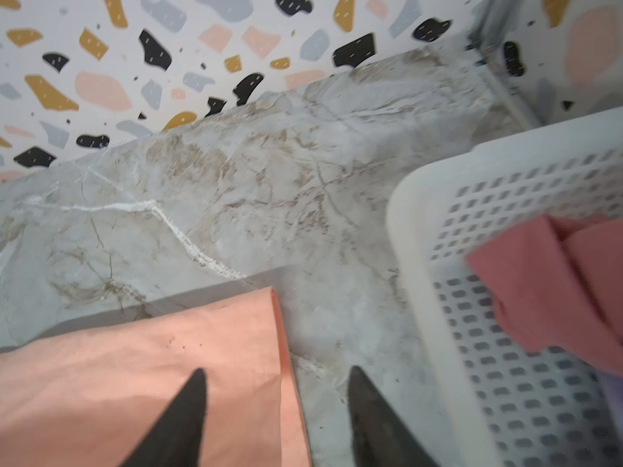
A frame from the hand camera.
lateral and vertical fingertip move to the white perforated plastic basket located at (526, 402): Right 172 mm; down 92 mm
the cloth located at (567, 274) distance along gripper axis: 63 mm
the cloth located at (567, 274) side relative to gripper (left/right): Right
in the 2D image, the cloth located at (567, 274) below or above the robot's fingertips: Above
